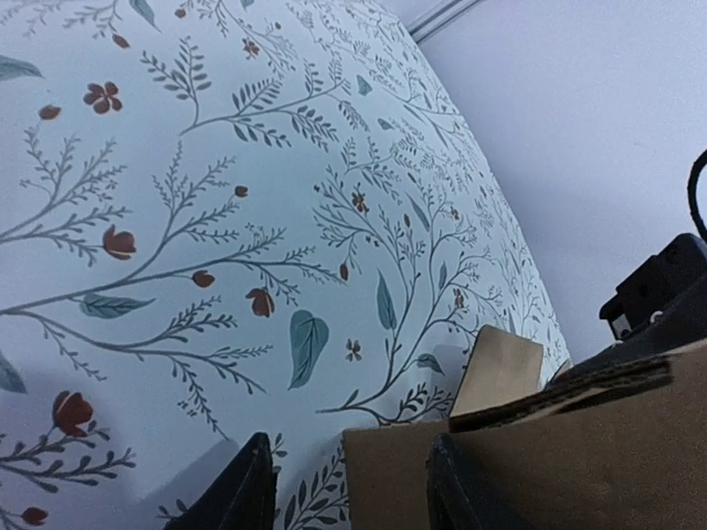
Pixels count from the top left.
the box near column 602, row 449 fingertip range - 63 millimetres
